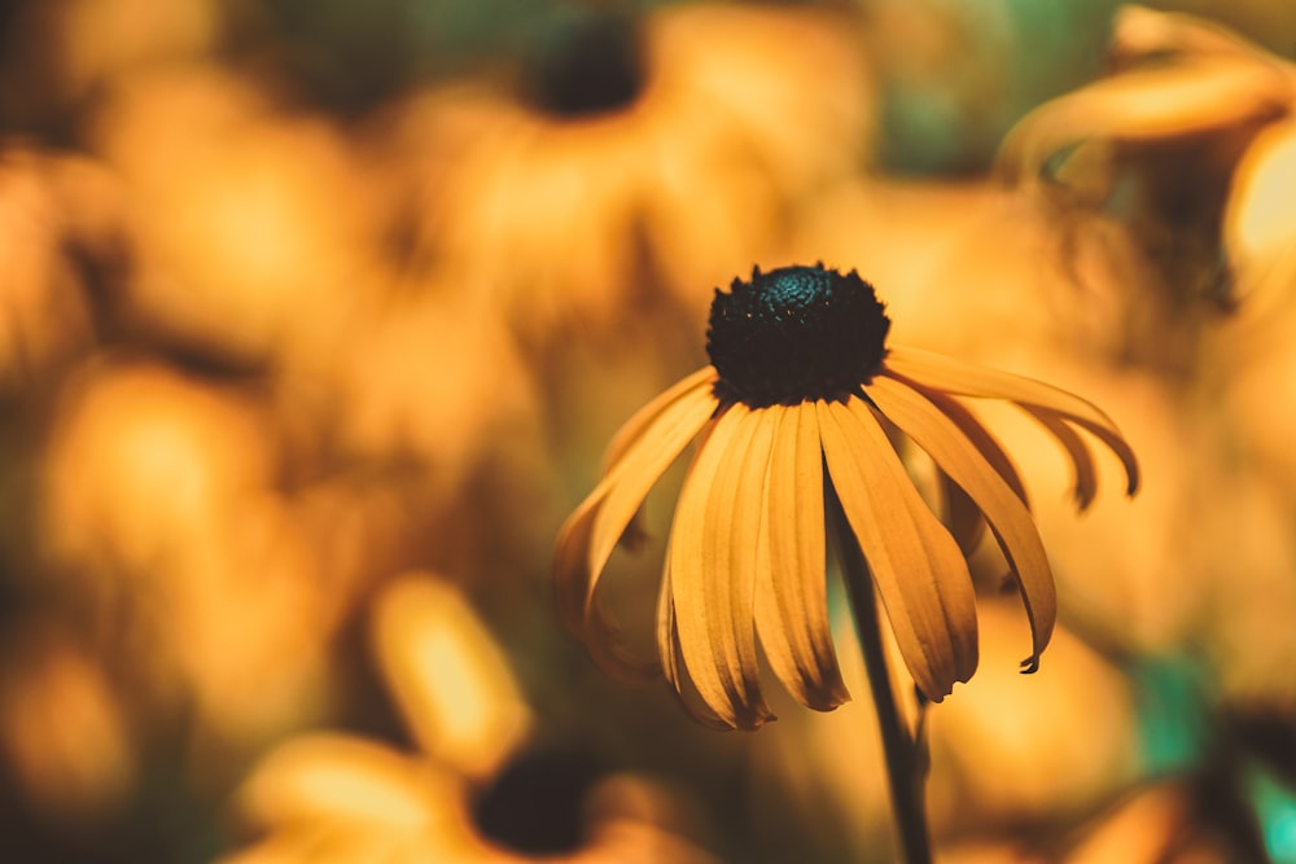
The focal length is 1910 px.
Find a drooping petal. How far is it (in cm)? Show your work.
Position in the image: (721, 566)
Opposite edges: (721, 716), (731, 406)
Span in the image = √((731 - 721)² + (716 - 406)²) = 310 px
Physical span ≈ 2.8 cm
Distance from the camera = focal length · physical span / span in the image = 1910 · 2.8 / 310 = 17.3 cm
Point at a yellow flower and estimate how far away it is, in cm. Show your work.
Position in the image: (778, 483)
Opposite edges: (560, 597), (1084, 400)
Span in the image = √((1084 - 560)² + (597 - 400)²) = 560 px
Physical span ≈ 5.1 cm
Distance from the camera = focal length · physical span / span in the image = 1910 · 5.1 / 560 = 17.4 cm
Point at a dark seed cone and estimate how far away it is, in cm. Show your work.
Position in the image: (796, 336)
Opposite edges: (706, 351), (889, 321)
Span in the image = √((889 - 706)² + (351 - 321)²) = 185 px
Physical span ≈ 1.8 cm
Distance from the camera = focal length · physical span / span in the image = 1910 · 1.8 / 185 = 18.6 cm
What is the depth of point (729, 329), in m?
0.185
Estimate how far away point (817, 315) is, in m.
0.182
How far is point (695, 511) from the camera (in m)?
0.175
